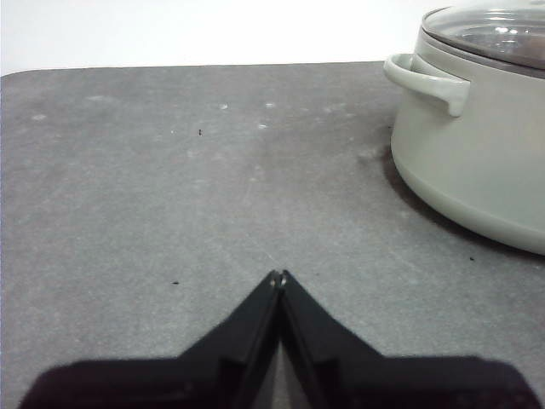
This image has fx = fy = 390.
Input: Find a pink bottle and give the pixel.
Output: This image doesn't seem to have a pink bottle in it.
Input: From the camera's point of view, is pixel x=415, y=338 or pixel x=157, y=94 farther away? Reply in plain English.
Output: Of pixel x=157, y=94 and pixel x=415, y=338, the one farther from the camera is pixel x=157, y=94.
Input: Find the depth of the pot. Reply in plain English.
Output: In camera coordinates, the pot has a depth of 26.7 cm.
